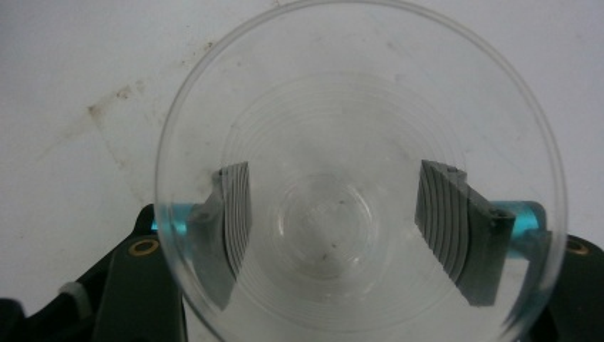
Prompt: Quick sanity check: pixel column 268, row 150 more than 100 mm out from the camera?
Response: Yes.

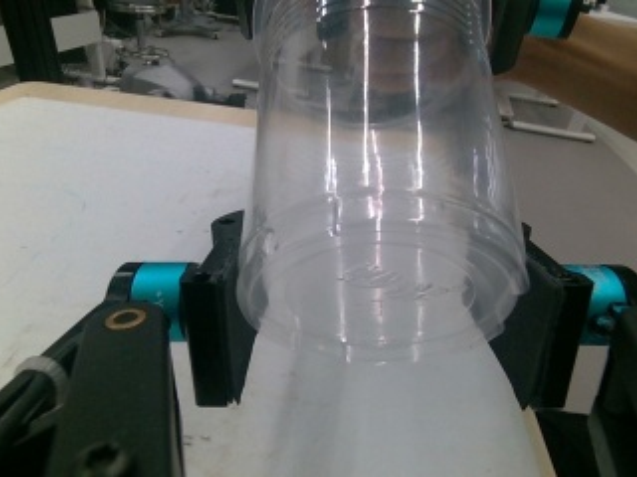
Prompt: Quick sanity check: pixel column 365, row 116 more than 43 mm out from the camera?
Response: Yes.

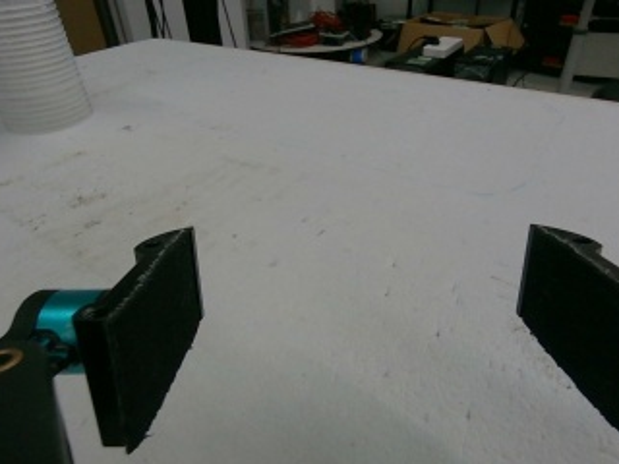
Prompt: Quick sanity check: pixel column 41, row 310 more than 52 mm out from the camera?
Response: Yes.

